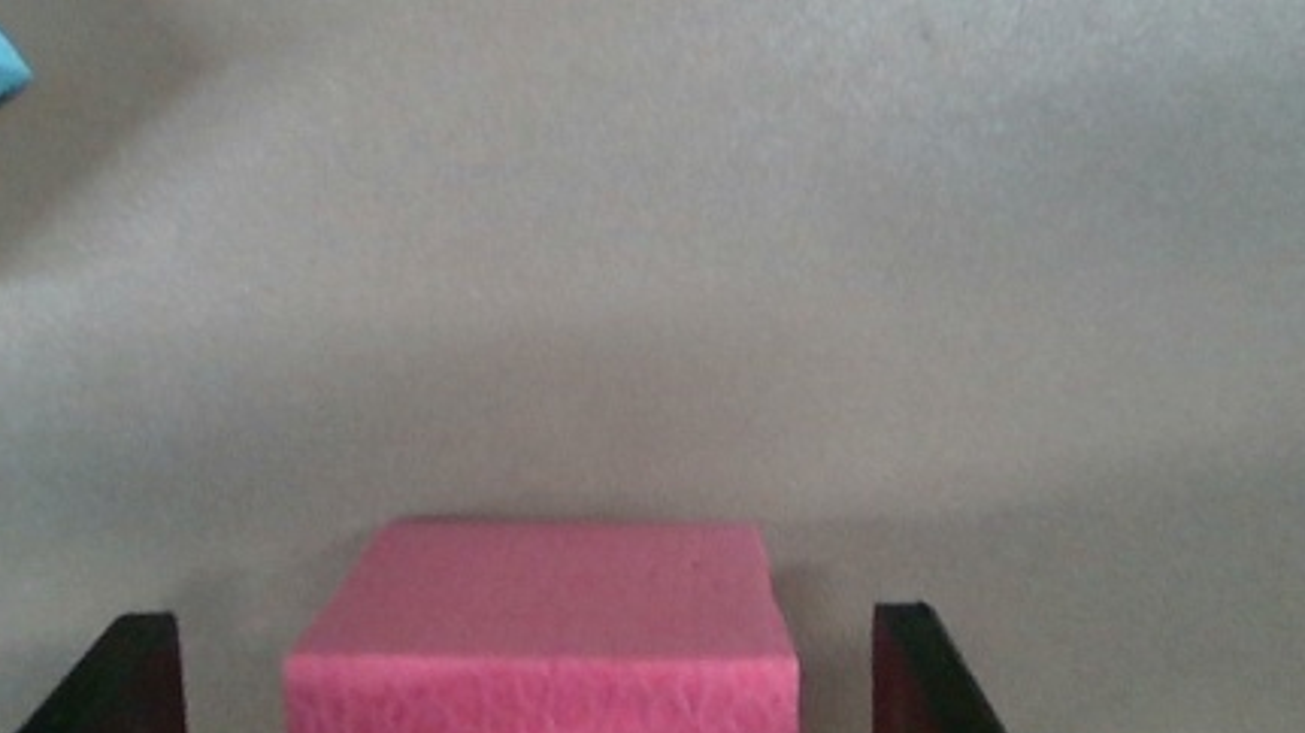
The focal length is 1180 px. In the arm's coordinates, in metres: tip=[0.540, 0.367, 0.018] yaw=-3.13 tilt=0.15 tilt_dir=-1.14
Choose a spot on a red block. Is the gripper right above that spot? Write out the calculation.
Red block: at (543, 722)
Spot straight below the gripper: (532, 622)
Gap right in the image ≈ 0.005 m
Gap up in the image ≈ 0.003 m
Image right, in the arm's axes = (cos(yaw), sin(yaw)) = (cos(-3.13), sin(-3.13)) = (-1.000, -0.012)
Image up, in the arm's axes = (-sin(yaw), cos(yaw)) = (0.012, -1.000)
Move = gap right * image right + gap up * image up = 0.005 * (-1.000, -0.012) + 0.003 * (0.012, -1.000) = (-0.005, -0.003) m
Target = tip + move = (0.540, 0.367) + (-0.005, -0.003) = (0.535, 0.364) m
Distance to move = sqrt((-0.005)^2 + (-0.003)^2) = 0.006 m
Lined up (within 0.02 m)? 0.006 < 0.02, so yes
